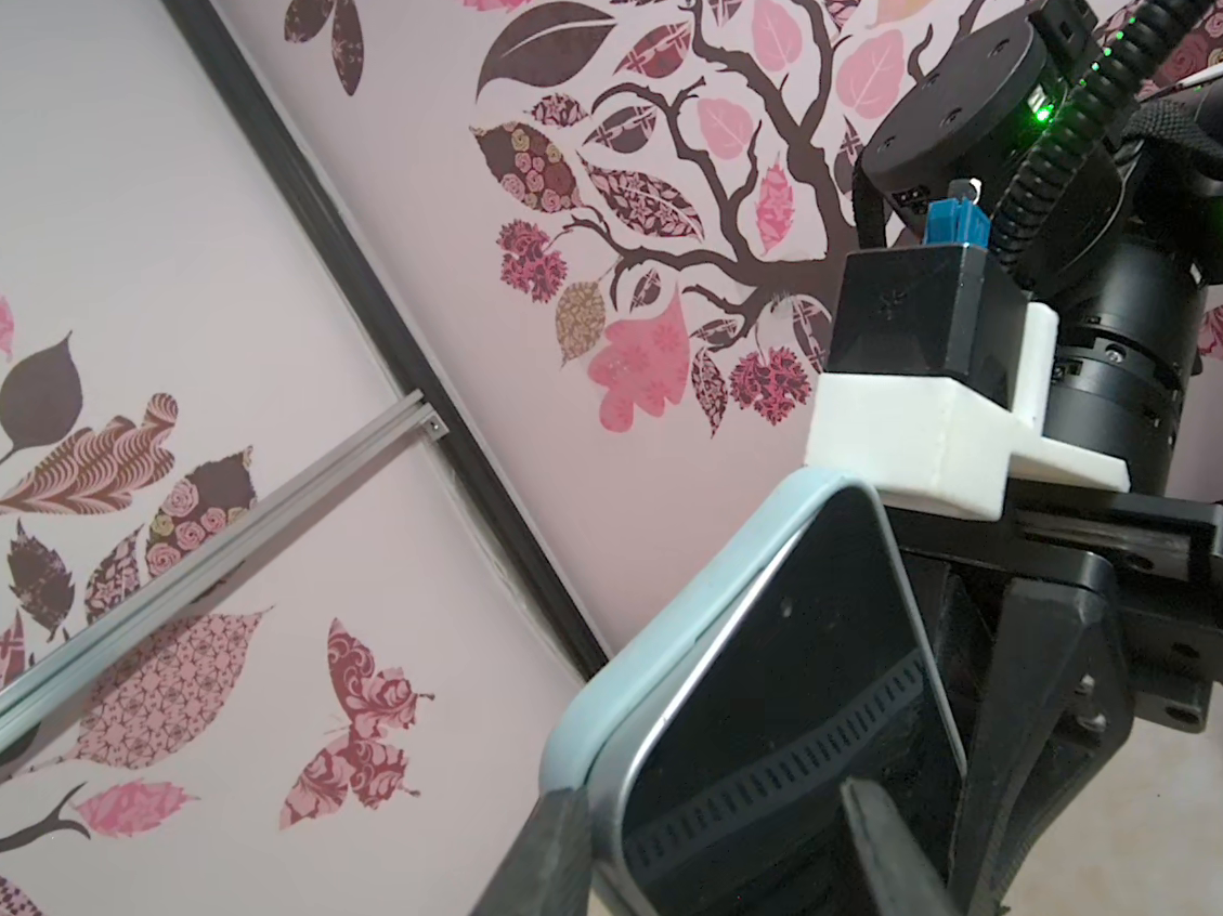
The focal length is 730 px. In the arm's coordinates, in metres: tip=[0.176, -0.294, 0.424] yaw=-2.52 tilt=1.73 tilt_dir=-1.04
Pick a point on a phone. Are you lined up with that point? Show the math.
Phone: pixel (780, 697)
Going straight down, the gripper lands at: (700, 836)
Gap right in the picture ≈ 0.013 m
Gap up in the picture ≈ 0.021 m
Picture right, in the arm's axes = (cos(yaw), sin(yaw)) = (cos(-2.52), sin(-2.52)) = (-0.813, -0.582)
Picture up, in the arm's axes = (-sin(yaw), cos(yaw)) = (0.582, -0.813)
Move = gap right × picture right + gap up × picture up = 0.013 × (-0.813, -0.582) + 0.021 × (0.582, -0.813) = (0.002, -0.025) m
New position = tip + move = (0.176, -0.294) + (0.002, -0.025) = (0.178, -0.319) m
Distance to move = √(0.002² + (-0.025)²) = 0.025 m
Lined up (within 0.02 m)? 0.025 ≥ 0.02, so no
